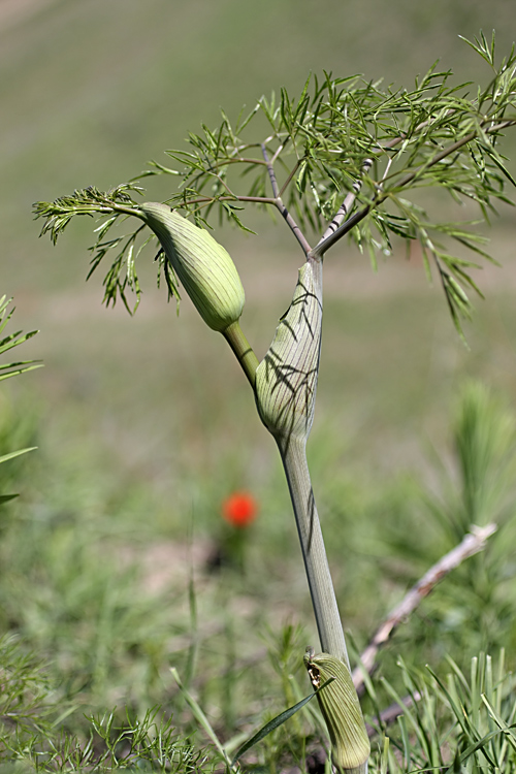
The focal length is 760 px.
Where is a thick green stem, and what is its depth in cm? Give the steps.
Pixel: (313, 548)
Edges: (290, 439), (348, 668)
Apparent size = √((348 − 290)² + (668 − 439)²) = 236 px
Physical size ≈ 9.8 cm
Depth = focal length × physical size ÷ apparent size = 760 × 9.8 ÷ 236 = 31.6 cm
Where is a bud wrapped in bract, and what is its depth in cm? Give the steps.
Pixel: (292, 361)
Edges: (278, 438), (311, 260)
Apparent size = √((311 − 278)² + (438 − 260)²) = 181 px
Physical size ≈ 7.2 cm
Depth = focal length × physical size ÷ apparent size = 760 × 7.2 ÷ 181 = 30.2 cm
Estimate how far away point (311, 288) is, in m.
0.31
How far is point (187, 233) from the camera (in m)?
0.30
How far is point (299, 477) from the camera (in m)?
0.32
